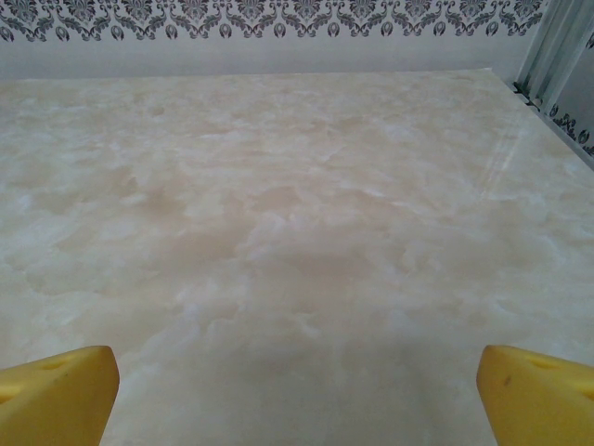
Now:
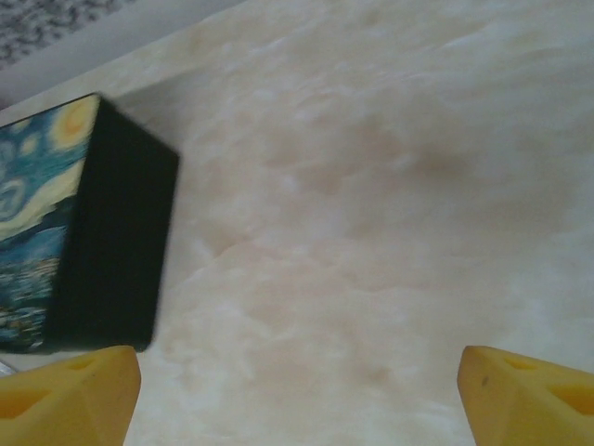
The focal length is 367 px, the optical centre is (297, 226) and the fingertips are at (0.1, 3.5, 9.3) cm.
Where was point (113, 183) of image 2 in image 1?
out of view
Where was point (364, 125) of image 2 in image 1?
[116, 171]
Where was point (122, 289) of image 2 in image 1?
out of view
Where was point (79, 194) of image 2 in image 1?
out of view
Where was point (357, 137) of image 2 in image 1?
[107, 177]
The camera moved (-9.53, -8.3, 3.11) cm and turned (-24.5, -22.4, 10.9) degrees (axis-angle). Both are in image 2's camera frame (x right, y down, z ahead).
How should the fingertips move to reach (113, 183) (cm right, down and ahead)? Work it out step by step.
Same point in image 1: out of view, so can't triangulate
Estimated depth ≈ 25.5 cm
Right of the camera = (x - centre x) × depth / focal length = (113 - 297) × 25.5 / 367 = -12.8 cm
Down from the camera = (y - centre y) × depth / focal length = (183 - 226) × 25.5 / 367 = -3.0 cm
From the fingertips = (right, down, depth) - fingertips = (-12.8, -3.0, 25.5) - (0.1, 3.5, 9.3) = (-12.9, -6.5, 16.2) cm
Between the fingers? no
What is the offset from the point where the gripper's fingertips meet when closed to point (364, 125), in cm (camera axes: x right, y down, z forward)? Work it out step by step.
Same point in image 1: (116, 171)
Lens distortion: small
Without the rotation = (116, 171) rotated by (24.5, 22.4, -10.9) degrees = (238, 31)
Parallax in x = 238 - 364 = -126 px
Pixels from centre = 238 - 297 = -59 px
Depth = (focal length × move right - pixels from centre × move ahead) / parallax = (367 × (-9.53) - (-59) × 3.11) / (-126) = (-3497.51 - (-183.49)) / (-126) = -3314.02 / (-126) = 26.3 cm
Right of the camera = (x - centre x) × depth / focal length = (364 - 297) × 26.3 / 367 = 4.8 cm
Down from the camera = (y - centre y) × depth / focal length = (125 - 226) × 26.3 / 367 = -7.2 cm
From the fingertips = (right, down, depth) - fingertips = (4.8, -7.2, 26.3) - (0.1, 3.5, 9.3) = (4.7, -10.7, 17.0) cm
Between the fingers? no
